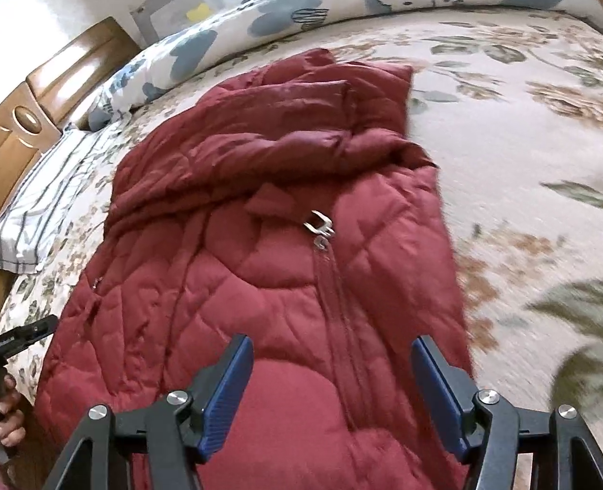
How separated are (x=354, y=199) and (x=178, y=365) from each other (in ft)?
0.624

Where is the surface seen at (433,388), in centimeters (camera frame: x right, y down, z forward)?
(4.3, 4.7, 8.1)

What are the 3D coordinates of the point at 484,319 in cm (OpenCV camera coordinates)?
(11.9, 4.8, 16.1)

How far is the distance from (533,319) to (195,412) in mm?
195

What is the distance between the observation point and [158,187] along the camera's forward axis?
0.995ft

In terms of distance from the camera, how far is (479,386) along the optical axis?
5.42 inches

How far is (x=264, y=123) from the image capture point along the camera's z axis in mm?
284

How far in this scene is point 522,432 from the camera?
0.052 m

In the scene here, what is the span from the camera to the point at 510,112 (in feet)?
0.869

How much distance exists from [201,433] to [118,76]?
1451 millimetres

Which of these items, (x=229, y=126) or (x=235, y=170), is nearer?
(x=235, y=170)

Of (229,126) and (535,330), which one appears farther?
(229,126)

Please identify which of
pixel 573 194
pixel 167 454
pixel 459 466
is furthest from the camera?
pixel 573 194

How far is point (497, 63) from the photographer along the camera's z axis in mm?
332

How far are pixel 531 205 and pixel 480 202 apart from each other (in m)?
0.048

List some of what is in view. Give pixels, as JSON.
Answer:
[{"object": "striped pillow", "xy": [47, 202]}]

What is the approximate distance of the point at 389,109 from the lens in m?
0.272

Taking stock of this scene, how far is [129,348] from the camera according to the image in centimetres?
23.3
